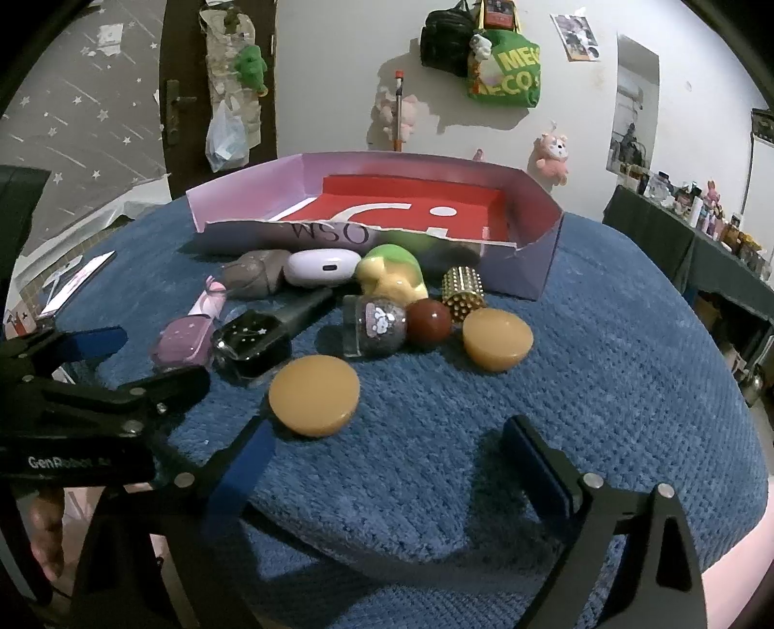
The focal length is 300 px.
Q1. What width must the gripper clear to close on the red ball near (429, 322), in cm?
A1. Approximately 2.4 centimetres

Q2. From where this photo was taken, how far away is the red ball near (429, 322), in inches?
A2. Approximately 5.8 inches

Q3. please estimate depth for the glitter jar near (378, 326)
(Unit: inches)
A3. Approximately 5.4 inches

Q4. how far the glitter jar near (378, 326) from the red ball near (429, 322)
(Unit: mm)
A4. Approximately 27 millimetres

